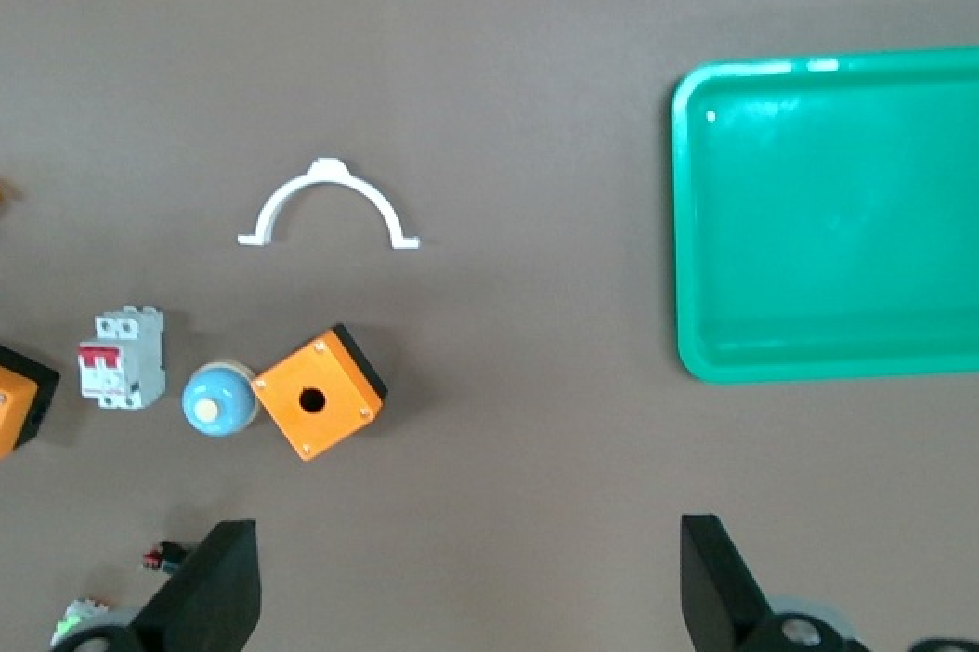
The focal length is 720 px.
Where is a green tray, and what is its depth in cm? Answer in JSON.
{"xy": [881, 208], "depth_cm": 60.7}
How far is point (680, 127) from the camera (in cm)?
57.6
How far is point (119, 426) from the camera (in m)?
0.65
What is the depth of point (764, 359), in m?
0.61
